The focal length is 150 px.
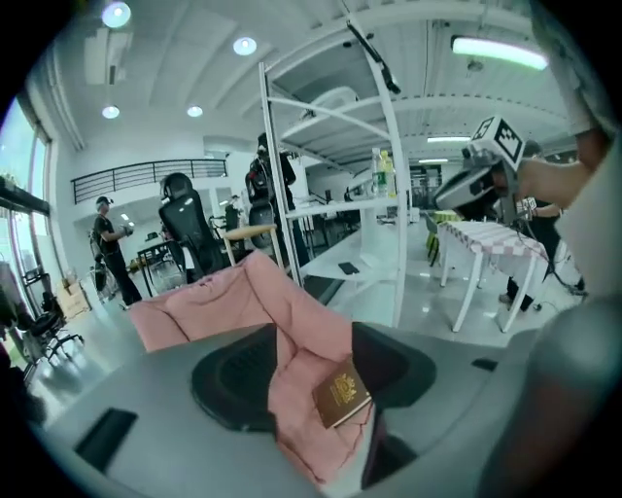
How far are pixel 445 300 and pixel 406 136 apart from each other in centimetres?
434.8

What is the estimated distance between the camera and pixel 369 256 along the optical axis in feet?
3.071

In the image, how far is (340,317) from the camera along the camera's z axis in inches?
23.47

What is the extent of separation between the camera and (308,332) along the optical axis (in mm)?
570

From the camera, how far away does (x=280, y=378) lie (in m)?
0.499

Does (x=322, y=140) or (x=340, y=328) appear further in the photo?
(x=322, y=140)

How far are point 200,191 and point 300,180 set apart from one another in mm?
3984

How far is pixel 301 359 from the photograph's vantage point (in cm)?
56.6

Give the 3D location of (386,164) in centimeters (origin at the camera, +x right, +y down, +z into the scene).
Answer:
(34.1, -40.7, 59.9)

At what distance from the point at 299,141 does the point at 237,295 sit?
35.88 inches

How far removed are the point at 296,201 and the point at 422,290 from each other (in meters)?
2.254

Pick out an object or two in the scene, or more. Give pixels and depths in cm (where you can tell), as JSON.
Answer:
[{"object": "pink seat", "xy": [195, 306], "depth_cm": 45.3}, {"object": "book", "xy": [340, 396]}]

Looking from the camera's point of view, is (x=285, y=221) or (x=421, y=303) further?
(x=421, y=303)

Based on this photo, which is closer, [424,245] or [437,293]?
[437,293]

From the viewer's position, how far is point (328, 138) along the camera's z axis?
0.773 m

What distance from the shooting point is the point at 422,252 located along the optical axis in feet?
7.908

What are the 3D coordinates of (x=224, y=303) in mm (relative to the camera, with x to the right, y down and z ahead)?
(-373, 224, 539)

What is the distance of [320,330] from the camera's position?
1.817ft
